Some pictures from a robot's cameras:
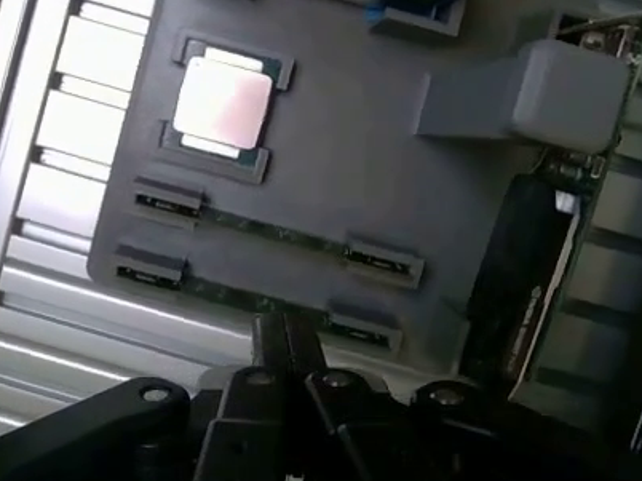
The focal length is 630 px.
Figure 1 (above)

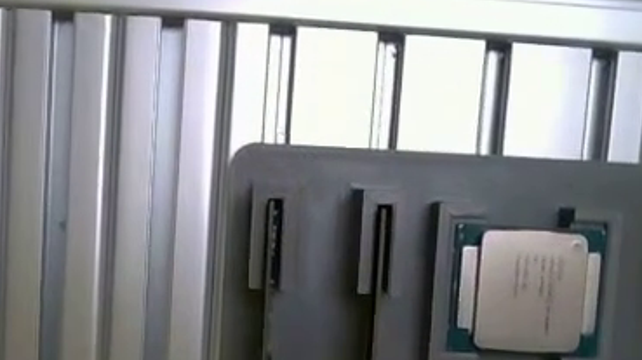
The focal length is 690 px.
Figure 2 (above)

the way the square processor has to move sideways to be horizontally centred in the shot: left.
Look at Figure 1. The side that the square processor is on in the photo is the left.
